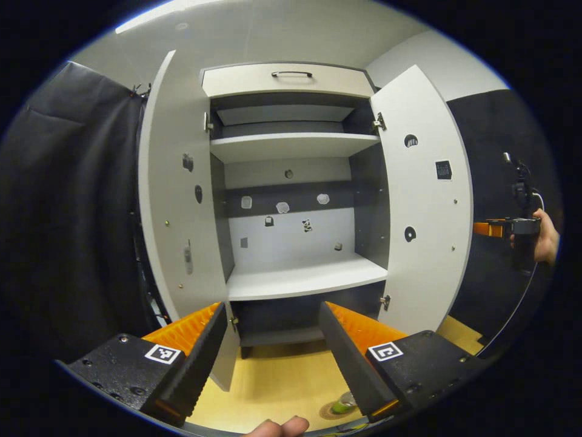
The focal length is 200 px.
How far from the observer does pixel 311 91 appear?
1.446 ft

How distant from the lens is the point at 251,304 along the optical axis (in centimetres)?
70.0

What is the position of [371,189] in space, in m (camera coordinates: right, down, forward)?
(0.269, -0.108, 0.597)

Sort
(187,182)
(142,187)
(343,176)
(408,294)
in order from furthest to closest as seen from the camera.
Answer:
(343,176), (408,294), (187,182), (142,187)

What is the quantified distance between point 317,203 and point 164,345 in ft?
2.316

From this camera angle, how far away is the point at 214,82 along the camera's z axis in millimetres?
388

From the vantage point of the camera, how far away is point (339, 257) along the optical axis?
2.366ft

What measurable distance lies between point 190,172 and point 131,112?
0.798 metres

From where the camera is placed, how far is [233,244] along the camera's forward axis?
69.2cm

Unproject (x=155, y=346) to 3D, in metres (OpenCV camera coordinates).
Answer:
(-0.063, 0.071, 0.055)

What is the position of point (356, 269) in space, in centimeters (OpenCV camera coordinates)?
(21.5, 18.2, 58.0)

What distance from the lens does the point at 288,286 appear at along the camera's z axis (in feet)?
1.621

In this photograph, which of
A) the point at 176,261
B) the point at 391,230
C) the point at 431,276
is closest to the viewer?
the point at 176,261

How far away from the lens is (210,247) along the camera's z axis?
367mm

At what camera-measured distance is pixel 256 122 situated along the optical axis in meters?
0.656

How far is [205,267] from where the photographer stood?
322 mm

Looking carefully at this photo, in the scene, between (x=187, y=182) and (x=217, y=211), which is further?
(x=217, y=211)

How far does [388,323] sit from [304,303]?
354 mm

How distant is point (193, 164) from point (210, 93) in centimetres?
29.4

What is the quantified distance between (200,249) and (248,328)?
42.8cm

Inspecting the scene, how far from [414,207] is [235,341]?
23.48 inches

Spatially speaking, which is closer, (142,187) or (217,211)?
(142,187)

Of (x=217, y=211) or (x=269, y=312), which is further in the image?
(x=269, y=312)
